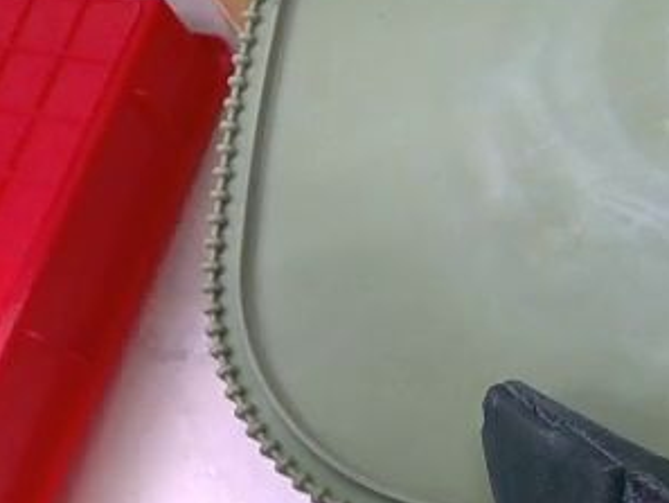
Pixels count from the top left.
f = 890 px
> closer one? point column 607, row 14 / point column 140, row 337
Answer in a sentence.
Of point column 607, row 14 and point column 140, row 337, nearest the camera position is point column 607, row 14.
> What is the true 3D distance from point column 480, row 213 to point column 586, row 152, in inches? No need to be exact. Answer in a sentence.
The distance separating point column 480, row 213 and point column 586, row 152 is roughly 1 inch.
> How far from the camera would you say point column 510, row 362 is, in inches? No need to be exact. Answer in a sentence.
In camera coordinates, point column 510, row 362 has a depth of 6 inches.
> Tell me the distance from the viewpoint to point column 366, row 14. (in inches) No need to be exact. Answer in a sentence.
Along the camera's viewing axis, point column 366, row 14 is 7 inches out.
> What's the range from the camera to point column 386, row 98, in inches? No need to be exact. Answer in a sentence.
The distance between the camera and point column 386, row 98 comes out to 7 inches.
